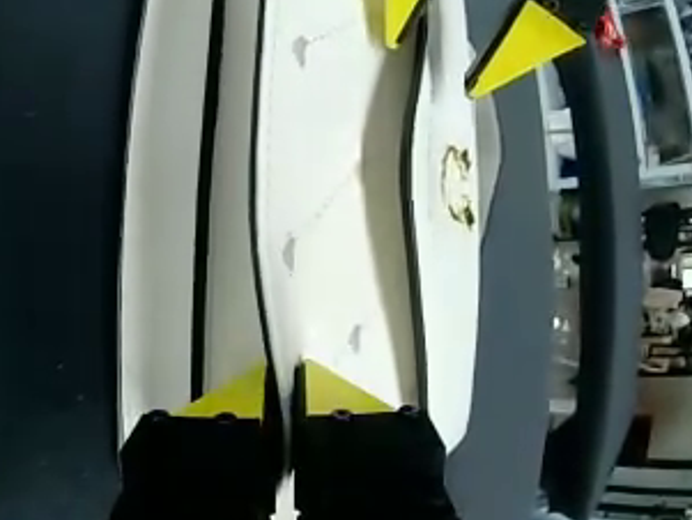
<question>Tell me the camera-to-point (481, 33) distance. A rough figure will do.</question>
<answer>34 centimeters</answer>
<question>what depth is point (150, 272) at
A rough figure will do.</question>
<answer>13 centimeters</answer>
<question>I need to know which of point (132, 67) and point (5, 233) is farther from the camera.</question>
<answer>point (132, 67)</answer>
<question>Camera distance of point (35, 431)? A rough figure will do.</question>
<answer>11 centimeters</answer>
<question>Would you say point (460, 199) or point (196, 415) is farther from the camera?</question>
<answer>point (460, 199)</answer>
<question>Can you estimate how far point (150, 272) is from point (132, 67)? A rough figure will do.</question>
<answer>6 centimeters</answer>
